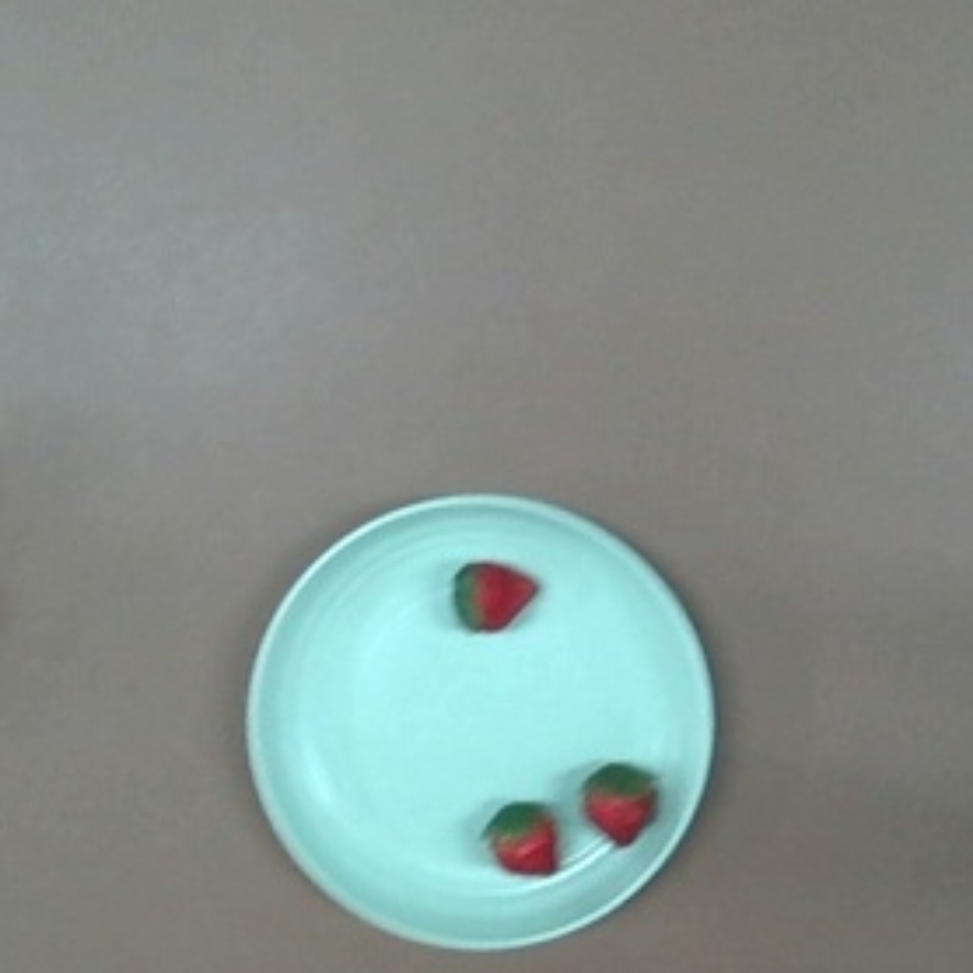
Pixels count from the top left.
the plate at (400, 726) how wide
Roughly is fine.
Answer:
20 cm
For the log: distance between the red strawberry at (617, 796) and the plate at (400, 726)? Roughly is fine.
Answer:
10 cm
